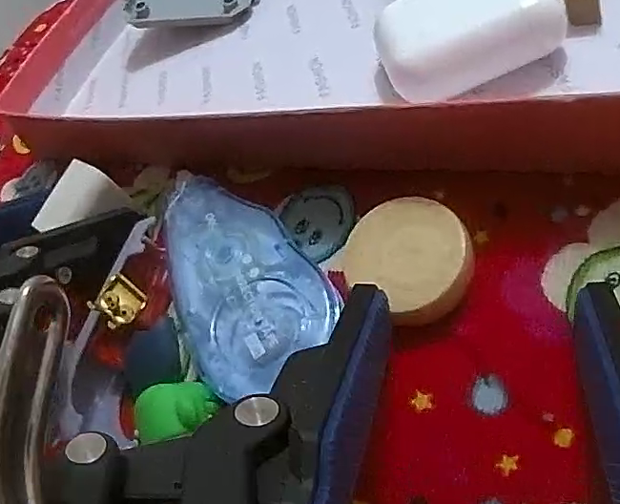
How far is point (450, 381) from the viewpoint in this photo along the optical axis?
0.127 meters

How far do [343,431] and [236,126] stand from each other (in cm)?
9.6

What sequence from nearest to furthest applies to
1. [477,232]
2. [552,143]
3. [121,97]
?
[552,143] < [477,232] < [121,97]

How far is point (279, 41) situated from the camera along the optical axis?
220 mm

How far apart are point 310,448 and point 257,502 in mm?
12

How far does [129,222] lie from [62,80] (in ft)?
0.440

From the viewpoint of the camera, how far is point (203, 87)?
0.741 ft

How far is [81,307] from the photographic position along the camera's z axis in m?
0.170

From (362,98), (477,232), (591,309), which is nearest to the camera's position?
(591,309)

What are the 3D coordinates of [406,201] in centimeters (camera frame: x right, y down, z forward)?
(2.4, -1.2, 14.3)

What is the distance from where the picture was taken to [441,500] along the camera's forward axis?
115mm

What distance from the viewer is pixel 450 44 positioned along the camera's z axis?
0.150 meters

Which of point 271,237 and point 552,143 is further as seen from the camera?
point 271,237

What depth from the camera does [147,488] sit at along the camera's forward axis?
0.080m

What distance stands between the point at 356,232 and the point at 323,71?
0.257ft

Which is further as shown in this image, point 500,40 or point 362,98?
point 362,98

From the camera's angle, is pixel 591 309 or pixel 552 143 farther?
pixel 552 143

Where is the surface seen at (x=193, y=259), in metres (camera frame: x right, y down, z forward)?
(-0.031, 0.003, 0.154)

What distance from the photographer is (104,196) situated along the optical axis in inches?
7.20

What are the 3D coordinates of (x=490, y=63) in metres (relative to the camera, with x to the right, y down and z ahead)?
(0.049, -0.052, 0.149)

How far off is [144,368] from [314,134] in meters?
0.074

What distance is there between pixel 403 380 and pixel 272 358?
3.0 centimetres

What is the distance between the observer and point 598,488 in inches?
3.95
